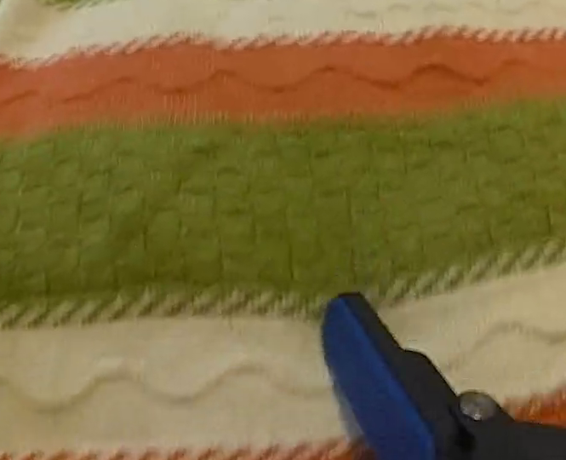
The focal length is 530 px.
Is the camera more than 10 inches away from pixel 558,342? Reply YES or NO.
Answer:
NO.
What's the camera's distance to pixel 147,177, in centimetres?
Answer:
12.9
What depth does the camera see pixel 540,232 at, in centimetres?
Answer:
13.0
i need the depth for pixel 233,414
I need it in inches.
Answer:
4.3
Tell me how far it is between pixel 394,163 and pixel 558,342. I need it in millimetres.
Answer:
65
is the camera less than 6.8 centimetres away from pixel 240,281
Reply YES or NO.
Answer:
NO.
